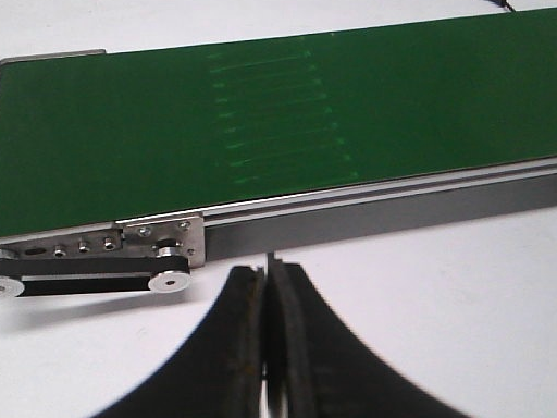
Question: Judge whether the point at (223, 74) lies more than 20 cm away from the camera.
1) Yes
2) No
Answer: 1)

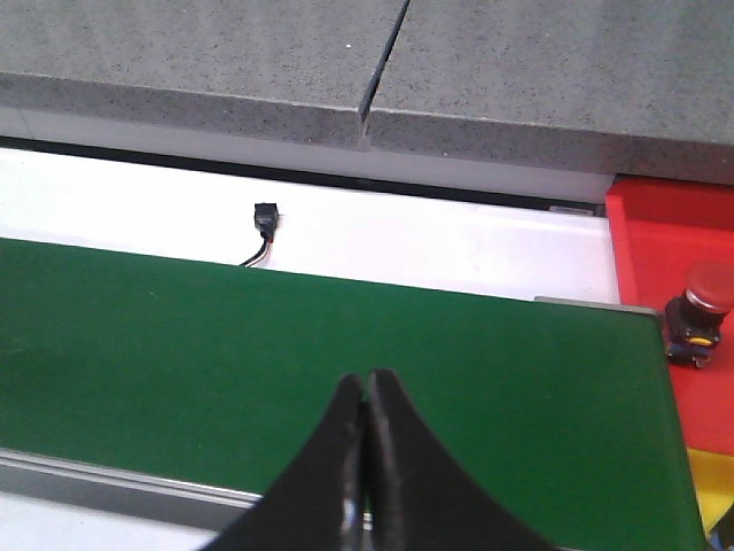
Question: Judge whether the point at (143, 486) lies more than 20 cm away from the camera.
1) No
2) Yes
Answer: 2)

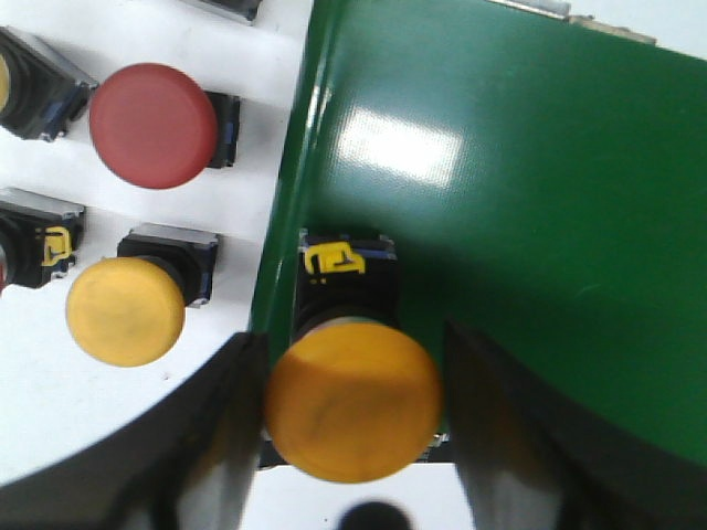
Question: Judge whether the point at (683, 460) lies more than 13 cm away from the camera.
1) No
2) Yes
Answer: 1)

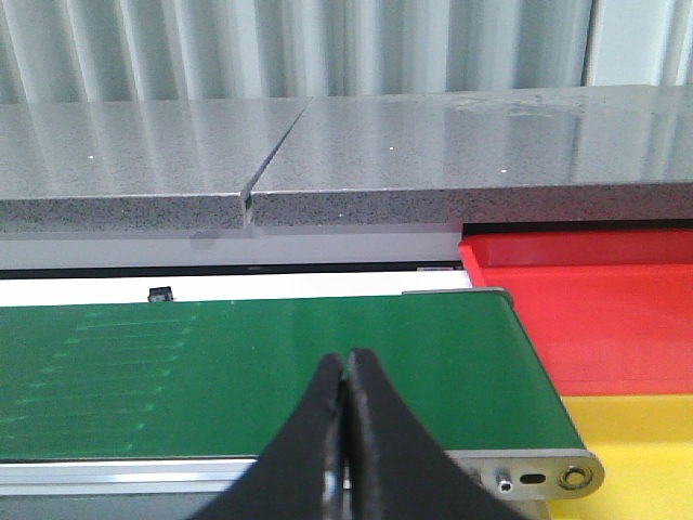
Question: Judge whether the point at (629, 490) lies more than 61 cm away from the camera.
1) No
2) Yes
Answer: 1)

